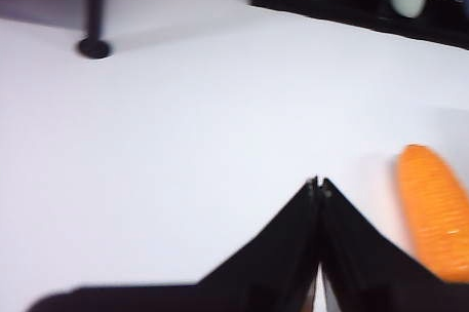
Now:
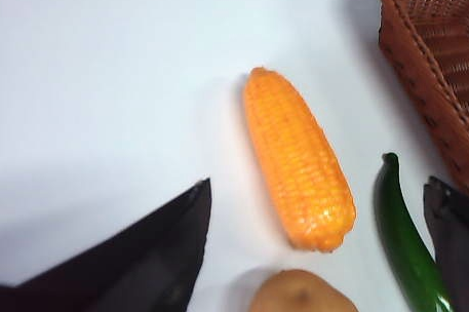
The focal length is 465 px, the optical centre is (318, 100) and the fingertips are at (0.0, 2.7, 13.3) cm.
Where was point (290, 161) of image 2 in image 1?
[436, 206]
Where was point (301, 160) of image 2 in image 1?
[446, 205]
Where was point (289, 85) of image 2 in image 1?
[439, 155]
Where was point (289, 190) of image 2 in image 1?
[434, 229]
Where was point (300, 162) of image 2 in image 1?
[445, 207]
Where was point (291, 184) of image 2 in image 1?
[436, 224]
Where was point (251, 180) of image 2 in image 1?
[399, 230]
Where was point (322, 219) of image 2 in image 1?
[465, 256]
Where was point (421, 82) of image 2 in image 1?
out of view
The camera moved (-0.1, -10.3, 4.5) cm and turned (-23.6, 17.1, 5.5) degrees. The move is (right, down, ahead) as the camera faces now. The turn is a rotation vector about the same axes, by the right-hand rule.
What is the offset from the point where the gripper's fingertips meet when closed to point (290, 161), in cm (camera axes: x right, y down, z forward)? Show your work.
Match in image 1: (436, 206)
Lens distortion: small
With the camera's turn undone = (436, 206) rotated by (23.6, -17.1, -5.5) degrees = (293, 5)
Parallax in y = 5 - 161 = -156 px
Pixels from centre = 5 - 100 = -95 px
Depth = (focal length * move down - pixels from centre * move ahead) / parallax = (465 * (-10.3) - (-95) * 4.5) / (-156) = (-4789.5 - (-427.5)) / (-156) = -4362 / (-156) = 28.0 cm
Right of the camera = (x - centre x) * depth / focal length = (290 - 318) * 28.0 / 465 = -1.7 cm
Down from the camera = (y - centre y) * depth / focal length = (161 - 100) * 28.0 / 465 = 3.7 cm
Offset = (right, down, depth) - fingertips = (-1.7, 3.7, 28.0) - (0.0, 2.7, 13.3) = (-1.7, 1.0, 14.7) cm
Between the fingers? no
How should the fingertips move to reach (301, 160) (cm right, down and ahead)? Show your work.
Match in image 1: (446, 205)
Lens distortion: small
With the camera's turn undone = (446, 205) rotated by (23.6, -17.1, -5.5) degrees = (302, 4)
Parallax in y = 4 - 160 = -156 px
Pixels from centre = 4 - 100 = -96 px
Depth = (focal length * move down - pixels from centre * move ahead) / parallax = (465 * (-10.3) - (-96) * 4.5) / (-156) = (-4789.5 - (-432)) / (-156) = -4357.5 / (-156) = 27.9 cm
Right of the camera = (x - centre x) * depth / focal length = (301 - 318) * 27.9 / 465 = -1.0 cm
Down from the camera = (y - centre y) * depth / focal length = (160 - 100) * 27.9 / 465 = 3.6 cm
Offset = (right, down, depth) - fingertips = (-1.0, 3.6, 27.9) - (0.0, 2.7, 13.3) = (-1.0, 0.9, 14.6) cm
Between the fingers? no
